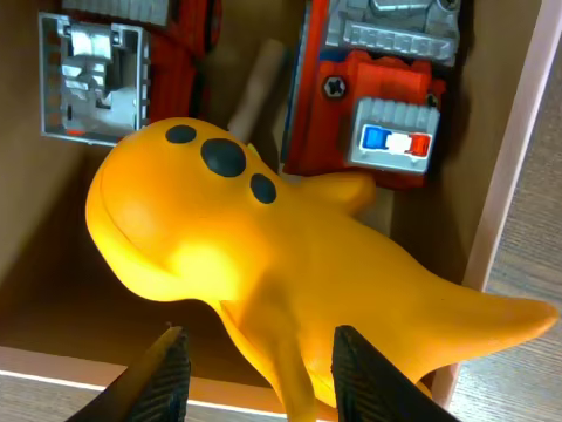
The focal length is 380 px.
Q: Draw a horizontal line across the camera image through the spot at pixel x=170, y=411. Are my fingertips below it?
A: No.
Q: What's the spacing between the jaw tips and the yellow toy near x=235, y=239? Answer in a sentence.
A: Measured at the fingertips, my distance to the yellow toy near x=235, y=239 is 2.8 centimetres.
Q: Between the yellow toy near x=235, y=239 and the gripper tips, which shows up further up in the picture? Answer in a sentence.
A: The yellow toy near x=235, y=239 is further up in the picture.
